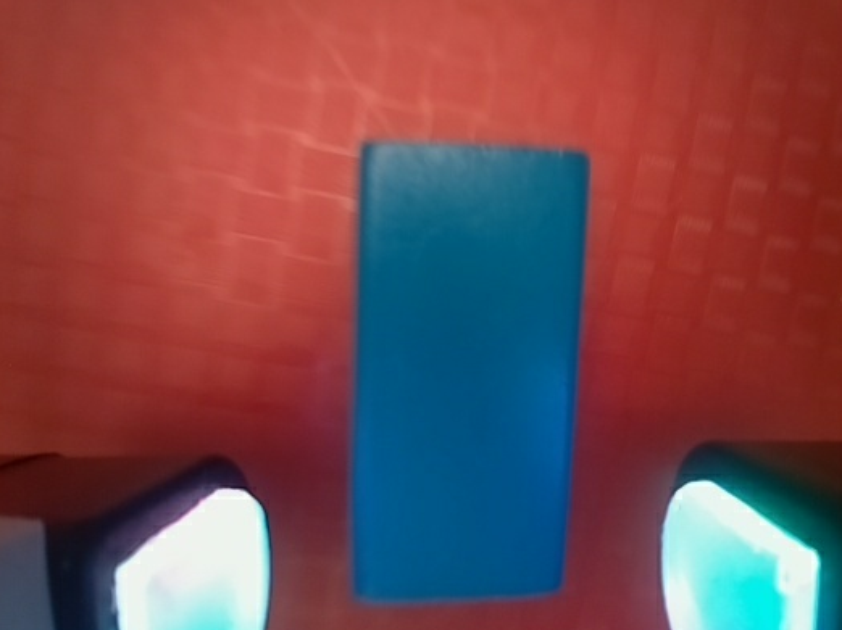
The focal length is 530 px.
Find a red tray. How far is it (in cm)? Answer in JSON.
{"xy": [799, 150], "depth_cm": 8.5}
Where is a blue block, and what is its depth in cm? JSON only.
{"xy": [468, 374], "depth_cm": 6.7}
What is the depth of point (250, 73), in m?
0.078
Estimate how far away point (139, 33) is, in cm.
7.6
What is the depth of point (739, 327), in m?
0.087
